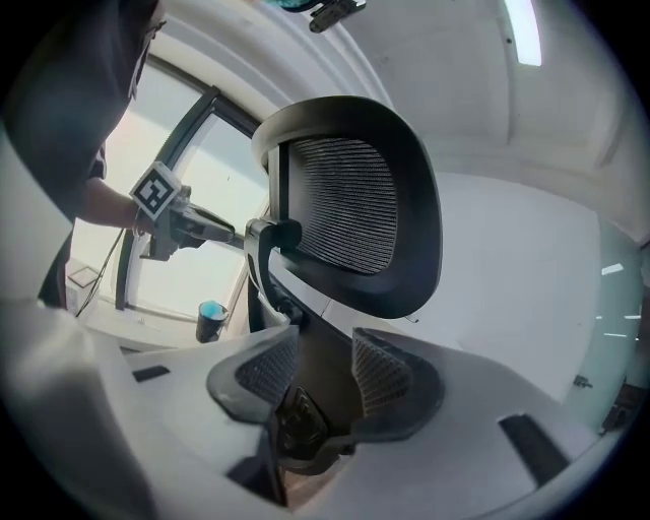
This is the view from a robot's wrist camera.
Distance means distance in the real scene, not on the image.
The distance separating point [265, 181] and point [288, 163] is roughly 1.224 m.
Compared with point [353, 253], point [282, 232] is farther from the lens by 0.028 m.
The distance between the lens and point [447, 309] is 1.010 m.
The straight-line distance between point [447, 309] and point [191, 276] is 2.064 m.
A string stretched from point [457, 228] to point [282, 232] would measure 1.635 m.
Point [288, 163] lies at roughly 0.156 m from the camera.
Point [457, 228] has a depth from the camera of 1.160 m.
